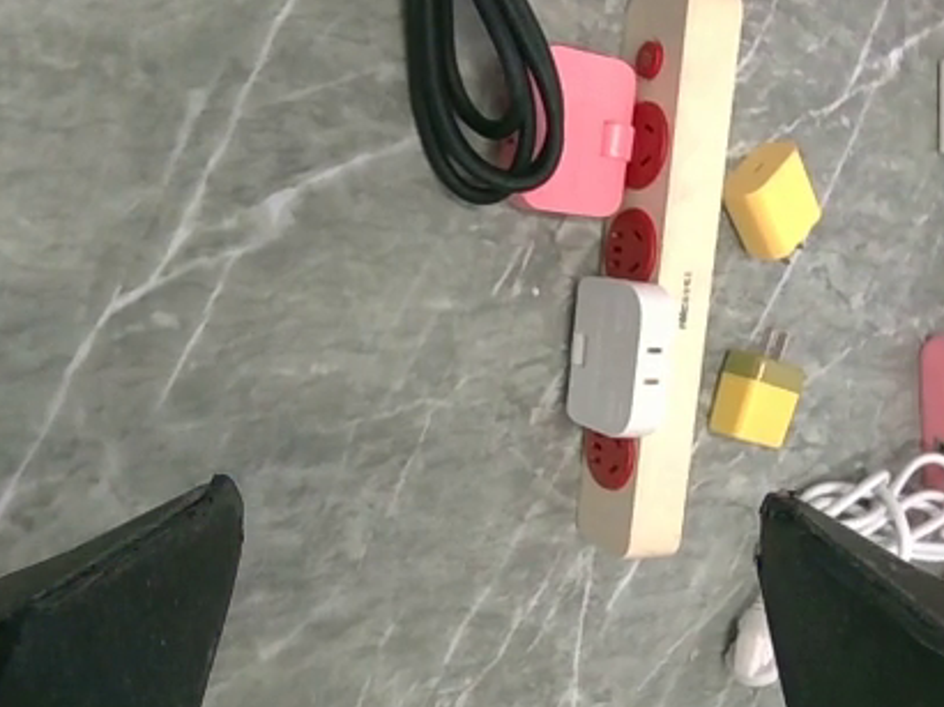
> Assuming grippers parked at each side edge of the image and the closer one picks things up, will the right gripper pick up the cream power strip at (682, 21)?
Yes
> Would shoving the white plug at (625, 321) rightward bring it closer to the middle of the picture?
No
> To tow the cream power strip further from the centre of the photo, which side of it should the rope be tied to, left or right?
Right
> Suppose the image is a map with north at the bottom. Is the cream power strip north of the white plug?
No
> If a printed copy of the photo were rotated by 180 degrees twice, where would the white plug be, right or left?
Right
